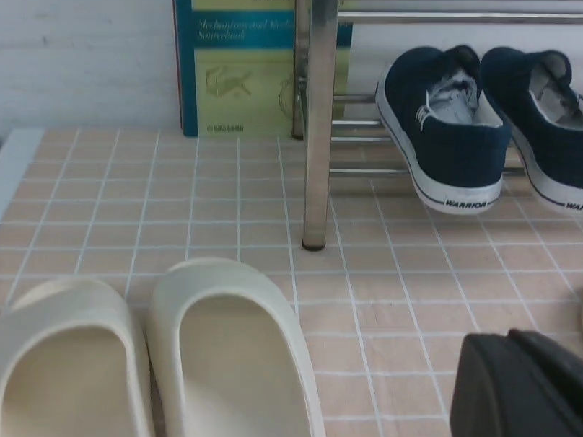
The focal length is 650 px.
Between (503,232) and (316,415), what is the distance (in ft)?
1.064

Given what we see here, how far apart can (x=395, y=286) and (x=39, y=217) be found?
35.7cm

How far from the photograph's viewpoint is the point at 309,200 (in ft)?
1.917

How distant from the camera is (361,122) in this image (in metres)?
0.682

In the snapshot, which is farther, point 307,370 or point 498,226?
point 498,226

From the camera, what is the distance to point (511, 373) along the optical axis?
10.3 cm

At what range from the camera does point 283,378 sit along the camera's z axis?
45.2 centimetres

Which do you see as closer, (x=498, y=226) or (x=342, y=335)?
(x=342, y=335)

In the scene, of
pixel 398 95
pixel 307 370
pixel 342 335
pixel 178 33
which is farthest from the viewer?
pixel 178 33

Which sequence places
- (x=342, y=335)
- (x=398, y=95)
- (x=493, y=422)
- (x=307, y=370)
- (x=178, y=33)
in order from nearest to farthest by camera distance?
(x=493, y=422) → (x=307, y=370) → (x=342, y=335) → (x=398, y=95) → (x=178, y=33)

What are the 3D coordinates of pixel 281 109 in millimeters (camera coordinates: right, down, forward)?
(-12, -131, 789)

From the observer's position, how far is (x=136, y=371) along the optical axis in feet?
1.373

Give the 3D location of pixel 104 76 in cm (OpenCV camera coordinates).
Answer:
(-22.9, -17.4, 78.8)

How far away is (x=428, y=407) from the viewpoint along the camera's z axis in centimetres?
47.3

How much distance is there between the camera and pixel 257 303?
0.440 m

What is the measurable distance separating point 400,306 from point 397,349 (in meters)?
0.051

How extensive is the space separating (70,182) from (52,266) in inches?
5.87

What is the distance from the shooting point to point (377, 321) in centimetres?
54.4

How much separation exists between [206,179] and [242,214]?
0.262 ft

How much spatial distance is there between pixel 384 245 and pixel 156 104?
0.359 m

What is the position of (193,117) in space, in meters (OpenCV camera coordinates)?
(-0.119, -0.123, 0.786)

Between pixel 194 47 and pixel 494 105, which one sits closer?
pixel 494 105

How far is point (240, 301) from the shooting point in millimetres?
440
